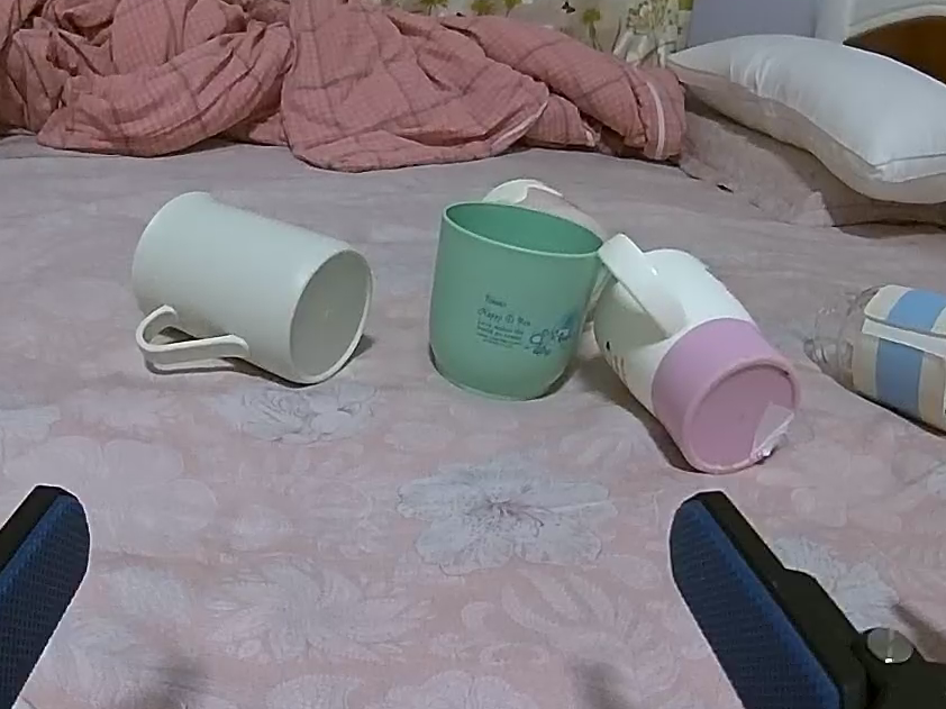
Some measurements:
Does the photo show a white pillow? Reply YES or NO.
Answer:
YES
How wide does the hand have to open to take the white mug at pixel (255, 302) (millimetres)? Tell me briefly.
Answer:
Just about 77 mm.
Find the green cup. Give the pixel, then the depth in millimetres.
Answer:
(514, 314), 337 mm
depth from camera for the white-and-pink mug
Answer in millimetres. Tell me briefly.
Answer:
Its depth is about 272 mm.
